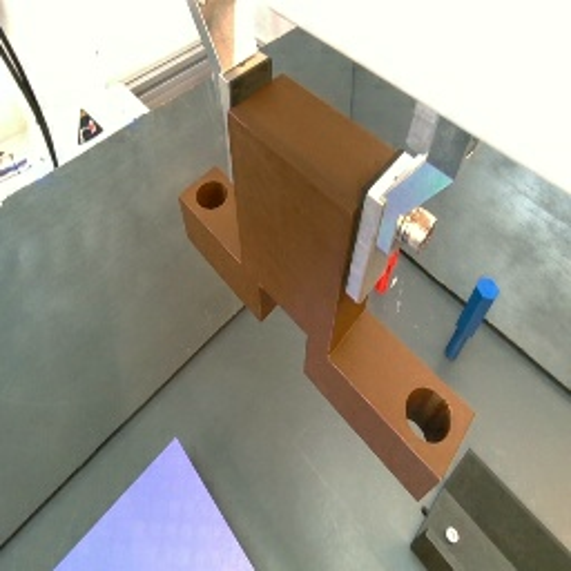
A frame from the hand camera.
Q: Give me the depth of the blue peg at (471,317).
A: The camera sees the blue peg at (471,317) at a depth of 36.4 centimeters.
Q: Give me the depth of pixel (230,184).
A: The camera sees pixel (230,184) at a depth of 23.5 centimeters.
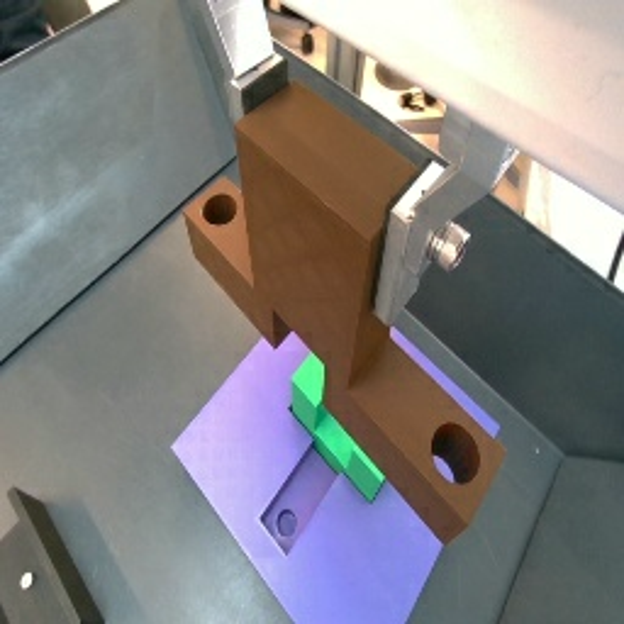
Q: Give me the depth of the purple board at (244,452).
A: The camera sees the purple board at (244,452) at a depth of 36.1 centimeters.
Q: Give me the depth of pixel (303,566).
A: The camera sees pixel (303,566) at a depth of 32.2 centimeters.
